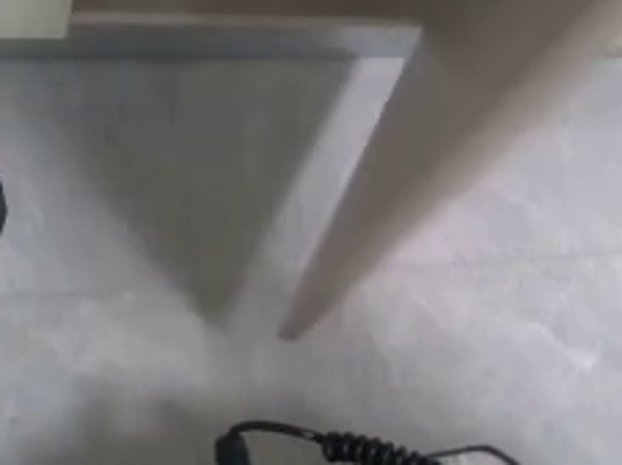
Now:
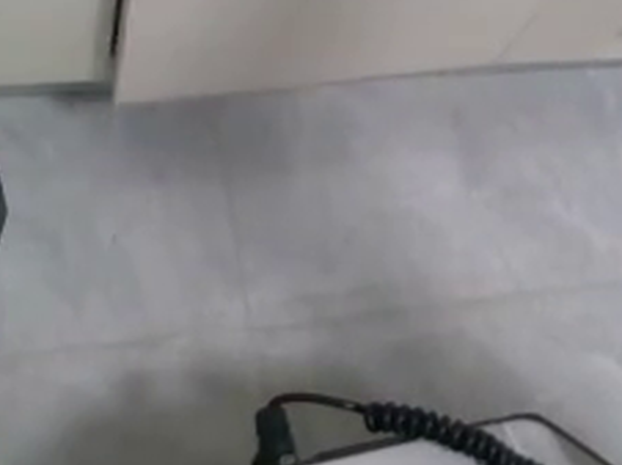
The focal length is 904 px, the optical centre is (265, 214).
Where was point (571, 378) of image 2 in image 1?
[506, 342]
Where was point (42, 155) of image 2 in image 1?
[5, 114]
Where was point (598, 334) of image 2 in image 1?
[533, 302]
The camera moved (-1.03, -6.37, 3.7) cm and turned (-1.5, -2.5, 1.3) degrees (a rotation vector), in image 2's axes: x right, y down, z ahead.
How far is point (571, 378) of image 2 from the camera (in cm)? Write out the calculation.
Match in image 1: (506, 342)
Lens distortion: small
Corrected for the turn = (506, 342) rotated by (1.5, 2.5, -1.3) degrees = (551, 313)
Parallax in y = 313 - 378 = -65 px
Pixels from centre = 313 - 214 = 99 px
Depth = (focal length · move down - pixels from centre · move ahead) / parallax = (904 · (-6.37) - 99 · 3.7) / (-65) = (-5758.48 - 366.3) / (-65) = -6124.78 / (-65) = 94.2 cm
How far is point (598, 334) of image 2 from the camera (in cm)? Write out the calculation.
Match in image 1: (533, 302)
Lens distortion: small
Corrected for the turn = (533, 302) rotated by (1.5, 2.5, -1.3) degrees = (578, 273)
Parallax in y = 273 - 334 = -61 px
Pixels from centre = 273 - 214 = 59 px
Depth = (focal length · move down - pixels from centre · move ahead) / parallax = (904 · (-6.37) - 59 · 3.7) / (-61) = (-5758.48 - 218.3) / (-61) = -5976.78 / (-61) = 98.0 cm
